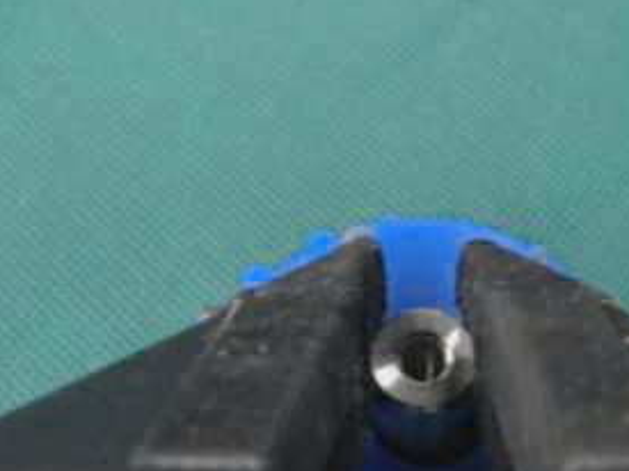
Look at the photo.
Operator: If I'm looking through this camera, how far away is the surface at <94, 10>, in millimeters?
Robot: 241
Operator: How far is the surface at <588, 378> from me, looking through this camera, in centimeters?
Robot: 10.1
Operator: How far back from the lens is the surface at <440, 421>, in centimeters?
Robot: 15.3
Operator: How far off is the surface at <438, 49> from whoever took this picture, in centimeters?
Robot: 24.1
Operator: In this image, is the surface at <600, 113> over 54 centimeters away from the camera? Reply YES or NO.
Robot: NO
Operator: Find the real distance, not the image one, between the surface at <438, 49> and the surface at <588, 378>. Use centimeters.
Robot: 14.6
